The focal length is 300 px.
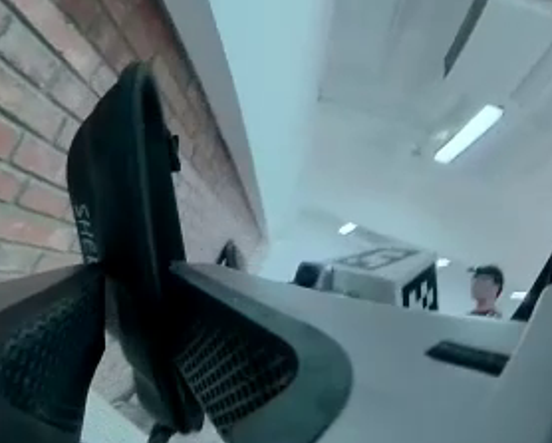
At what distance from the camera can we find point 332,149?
4626 mm

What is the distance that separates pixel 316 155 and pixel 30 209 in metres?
4.585

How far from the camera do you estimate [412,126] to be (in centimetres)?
332.0

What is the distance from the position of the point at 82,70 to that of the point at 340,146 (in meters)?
4.423

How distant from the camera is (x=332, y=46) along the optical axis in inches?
107.96

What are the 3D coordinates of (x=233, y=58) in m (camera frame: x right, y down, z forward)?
(-0.067, -0.325, 0.559)

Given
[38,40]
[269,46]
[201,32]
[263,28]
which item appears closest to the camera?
[38,40]

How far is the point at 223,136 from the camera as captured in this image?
3.403ft

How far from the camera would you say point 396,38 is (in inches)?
96.34

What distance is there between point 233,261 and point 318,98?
1.962 m

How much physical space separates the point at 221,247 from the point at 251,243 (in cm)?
153.2

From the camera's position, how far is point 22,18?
0.212 metres

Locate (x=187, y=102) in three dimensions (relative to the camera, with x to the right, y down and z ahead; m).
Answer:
(-0.221, -0.314, 0.746)

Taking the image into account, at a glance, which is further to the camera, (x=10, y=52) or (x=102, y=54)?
(x=102, y=54)

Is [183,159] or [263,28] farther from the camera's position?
[183,159]

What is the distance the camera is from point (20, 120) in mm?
287

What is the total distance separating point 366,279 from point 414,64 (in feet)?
10.430

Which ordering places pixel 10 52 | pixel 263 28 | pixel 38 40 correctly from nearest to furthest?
pixel 10 52
pixel 38 40
pixel 263 28

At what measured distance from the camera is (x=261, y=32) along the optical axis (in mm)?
663

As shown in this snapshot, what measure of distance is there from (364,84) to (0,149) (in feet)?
11.525

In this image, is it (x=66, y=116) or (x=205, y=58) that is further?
(x=205, y=58)

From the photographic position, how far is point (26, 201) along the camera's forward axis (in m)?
0.366

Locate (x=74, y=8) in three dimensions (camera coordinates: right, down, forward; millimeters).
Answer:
(-261, -290, 278)
